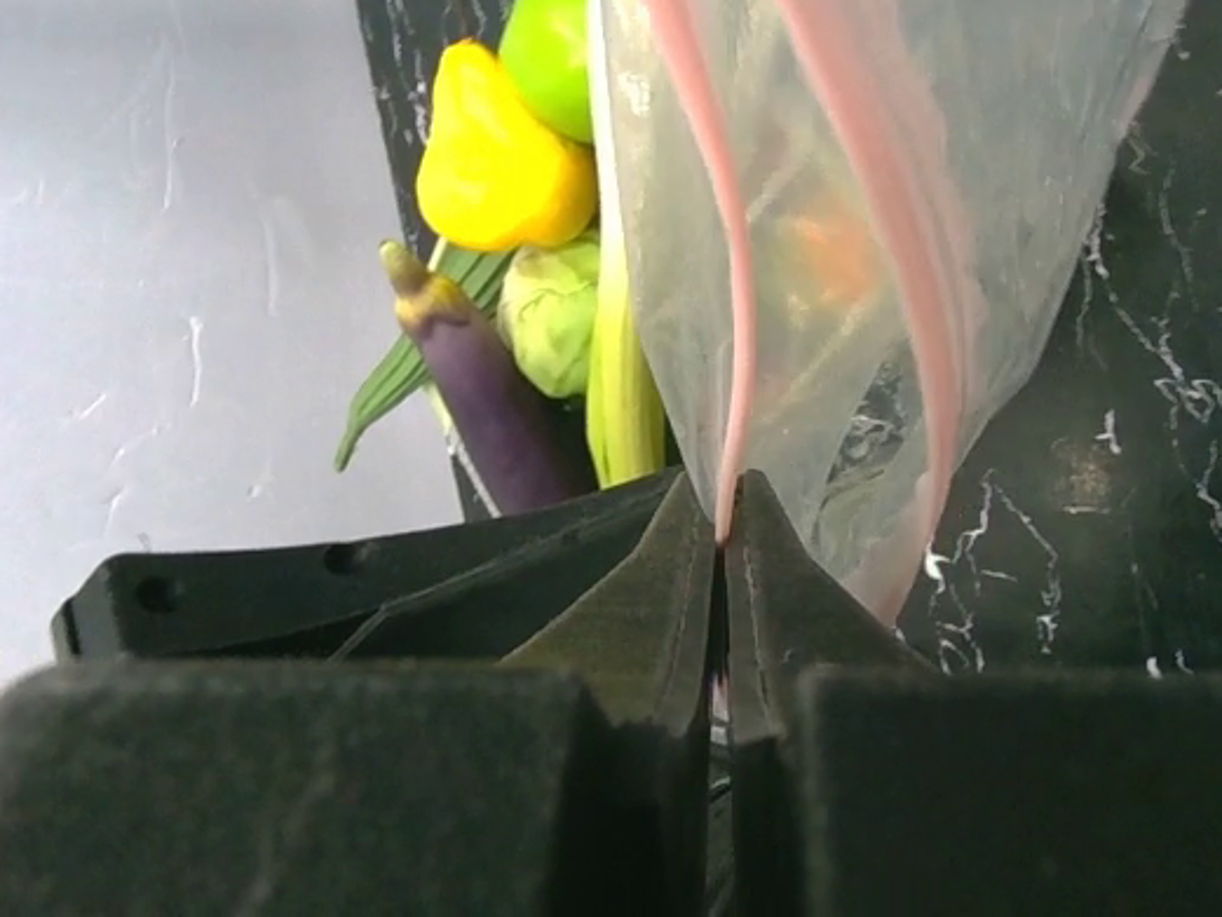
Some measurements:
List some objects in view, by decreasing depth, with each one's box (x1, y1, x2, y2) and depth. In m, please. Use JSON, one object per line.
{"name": "green okra", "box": [333, 242, 511, 471], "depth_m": 0.540}
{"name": "purple eggplant", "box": [380, 242, 596, 514], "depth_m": 0.460}
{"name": "green cabbage", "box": [497, 230, 600, 399], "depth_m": 0.447}

